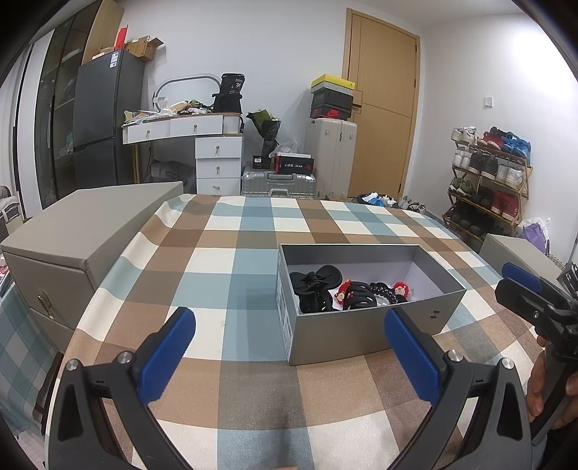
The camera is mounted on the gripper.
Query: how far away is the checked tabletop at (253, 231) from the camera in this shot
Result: Approx. 14.9 in
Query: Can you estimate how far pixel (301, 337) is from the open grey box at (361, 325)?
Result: Approx. 1.8 in
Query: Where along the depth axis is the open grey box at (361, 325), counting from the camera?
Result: Approx. 6.0 in
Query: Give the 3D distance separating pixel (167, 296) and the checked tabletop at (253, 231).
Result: Approx. 7.7 in
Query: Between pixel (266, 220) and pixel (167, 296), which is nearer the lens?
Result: Pixel (167, 296)
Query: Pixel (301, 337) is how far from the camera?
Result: Approx. 5.8 in
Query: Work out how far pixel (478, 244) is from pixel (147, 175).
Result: Approx. 102.7 in
